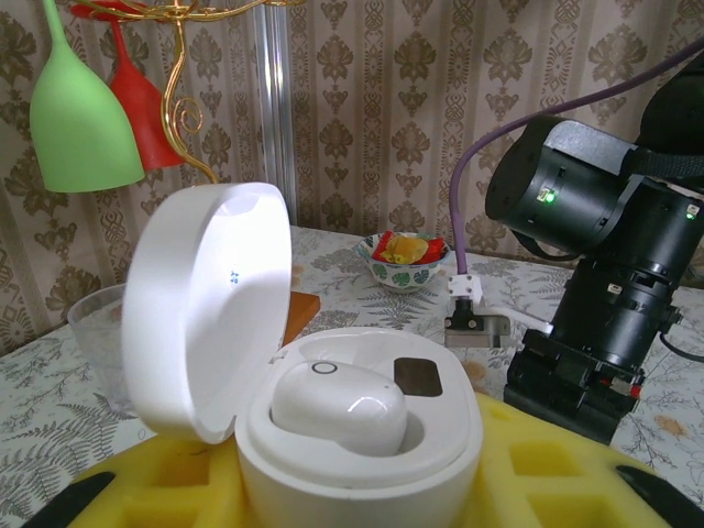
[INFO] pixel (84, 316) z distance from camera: 356mm.
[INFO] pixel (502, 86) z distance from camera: 642mm.
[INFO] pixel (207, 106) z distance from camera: 664mm.
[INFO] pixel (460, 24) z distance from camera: 635mm.
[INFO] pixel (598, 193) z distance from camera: 237mm.
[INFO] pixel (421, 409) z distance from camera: 68mm.
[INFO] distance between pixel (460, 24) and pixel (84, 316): 622mm.
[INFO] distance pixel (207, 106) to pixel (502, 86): 453mm.
